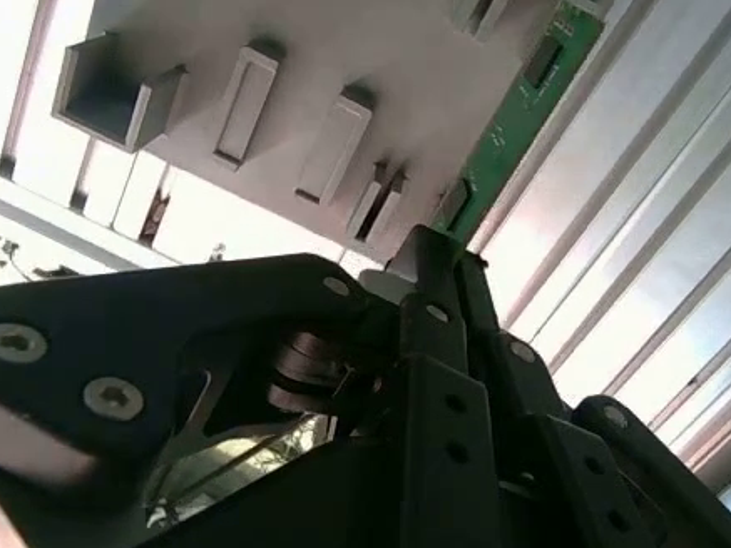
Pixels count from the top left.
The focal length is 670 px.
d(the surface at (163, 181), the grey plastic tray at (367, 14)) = 13.9 cm
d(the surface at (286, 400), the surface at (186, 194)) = 26.8 cm
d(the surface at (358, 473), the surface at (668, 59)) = 28.7 cm
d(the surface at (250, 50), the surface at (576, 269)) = 19.8 cm
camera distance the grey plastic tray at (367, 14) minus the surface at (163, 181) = -5.8 cm
